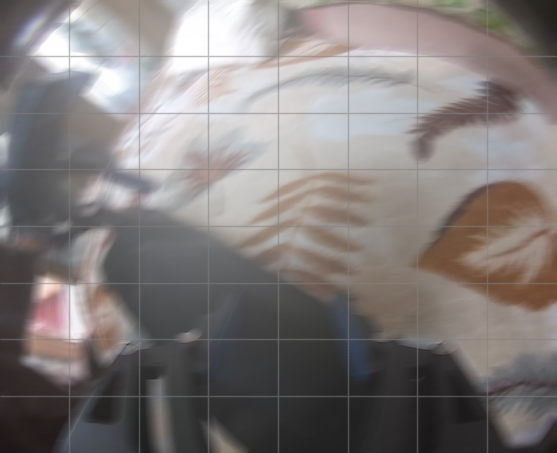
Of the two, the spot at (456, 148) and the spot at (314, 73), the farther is the spot at (314, 73).
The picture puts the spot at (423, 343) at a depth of 4 inches.
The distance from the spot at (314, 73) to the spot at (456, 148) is 8 inches.
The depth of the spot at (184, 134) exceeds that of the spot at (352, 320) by 8 inches.
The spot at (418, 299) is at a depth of 5 inches.
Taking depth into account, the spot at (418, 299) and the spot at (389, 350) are 3 inches apart.
